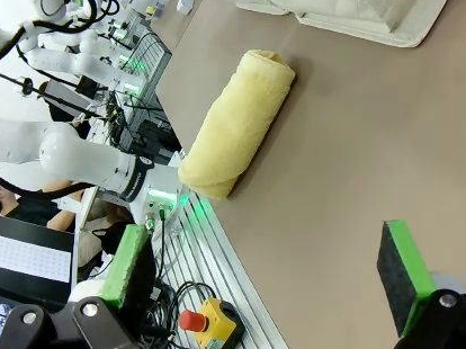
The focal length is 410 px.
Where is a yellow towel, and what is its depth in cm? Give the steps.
Position in the image: (239, 119)
Edges: (211, 109), (262, 136)
Size in the image = √((262 − 211)² + (136 − 109)²) = 58 px
Physical size ≈ 8.1 cm
Distance = focal length × physical size ÷ size in the image = 410 × 8.1 ÷ 58 = 57.3 cm
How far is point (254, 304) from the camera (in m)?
0.670
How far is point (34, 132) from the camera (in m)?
0.875
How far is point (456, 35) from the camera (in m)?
0.364
